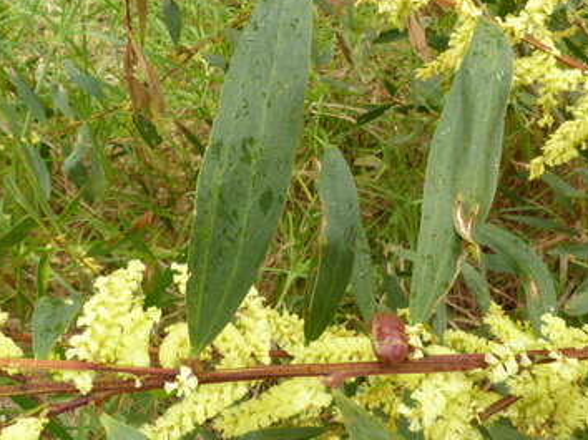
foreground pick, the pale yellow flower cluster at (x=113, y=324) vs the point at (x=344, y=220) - the pale yellow flower cluster at (x=113, y=324)
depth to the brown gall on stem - 0.283 meters
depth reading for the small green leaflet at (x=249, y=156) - 0.281 meters
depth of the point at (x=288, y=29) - 0.280 meters
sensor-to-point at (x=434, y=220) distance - 0.299 meters
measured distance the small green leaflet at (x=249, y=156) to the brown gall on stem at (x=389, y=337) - 0.057 meters
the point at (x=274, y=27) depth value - 0.281 meters
